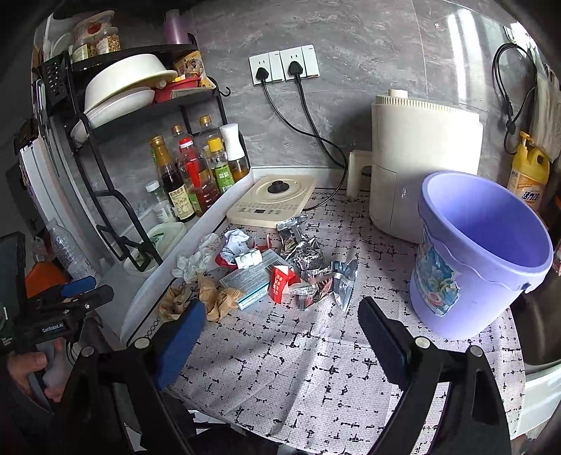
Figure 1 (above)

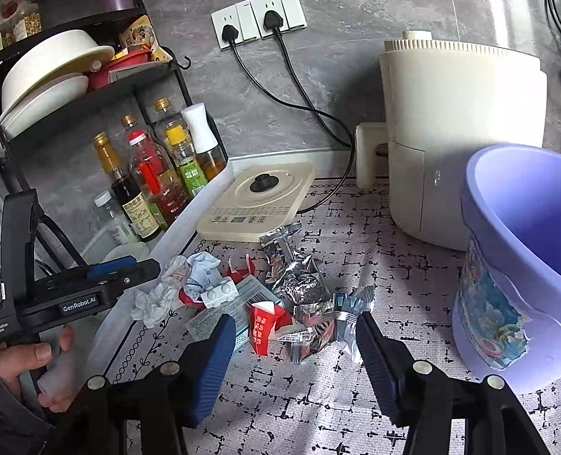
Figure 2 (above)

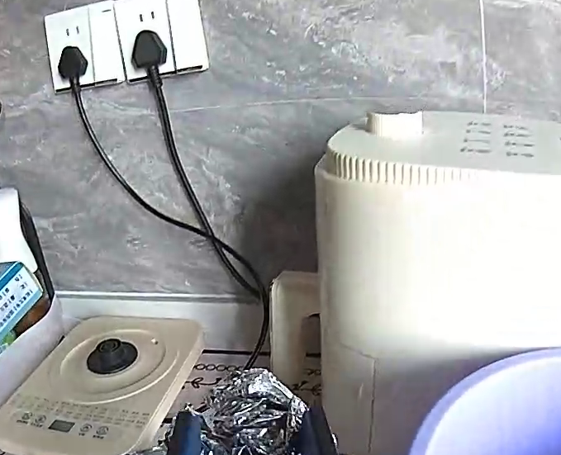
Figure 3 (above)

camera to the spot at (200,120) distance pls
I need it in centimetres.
About 50.0cm
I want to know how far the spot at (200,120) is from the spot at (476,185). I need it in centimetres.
About 32.5cm
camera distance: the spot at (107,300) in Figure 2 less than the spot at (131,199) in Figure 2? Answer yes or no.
Yes
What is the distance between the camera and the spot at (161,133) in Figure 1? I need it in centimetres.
About 52.8cm
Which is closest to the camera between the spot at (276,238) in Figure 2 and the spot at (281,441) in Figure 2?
The spot at (281,441) in Figure 2
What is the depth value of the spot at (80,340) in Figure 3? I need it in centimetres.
About 54.4cm
